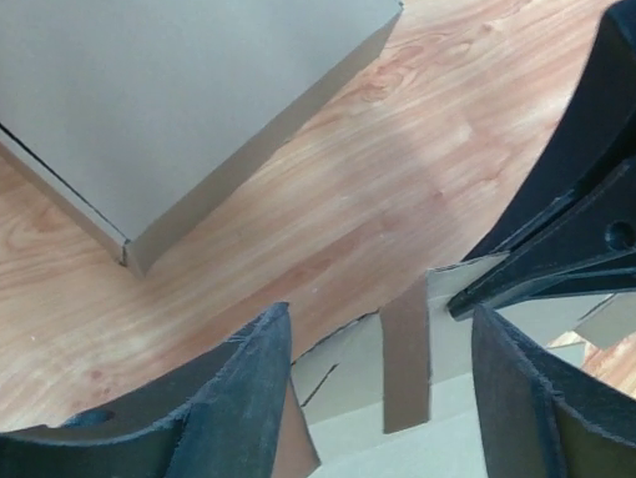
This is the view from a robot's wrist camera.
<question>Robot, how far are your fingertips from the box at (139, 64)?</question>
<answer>Approx. 24.2 cm</answer>
